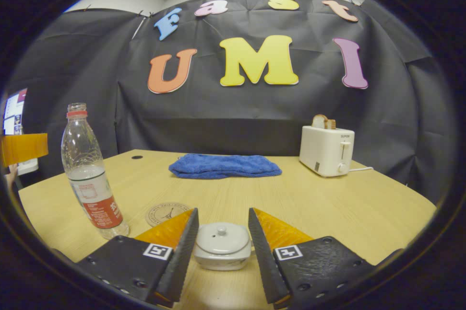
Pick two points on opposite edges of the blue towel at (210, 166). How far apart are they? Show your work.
Actual size ≈ 33.8 cm
Edges: (170, 165), (279, 168)
Apparent size = √((279 - 170)² + (168 - 165)²) = 109 px
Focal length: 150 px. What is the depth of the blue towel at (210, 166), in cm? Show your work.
Distance from the camera = focal length · actual size / apparent size = 150 · 33.8 / 109 = 46.5 cm
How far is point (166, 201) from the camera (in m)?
0.291
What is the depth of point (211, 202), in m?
0.298
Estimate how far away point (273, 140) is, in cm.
64.2
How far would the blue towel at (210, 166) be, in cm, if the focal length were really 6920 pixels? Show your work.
Distance from the camera = focal length · actual size / apparent size = 6920 · 33.8 / 109 = 2145.8 cm
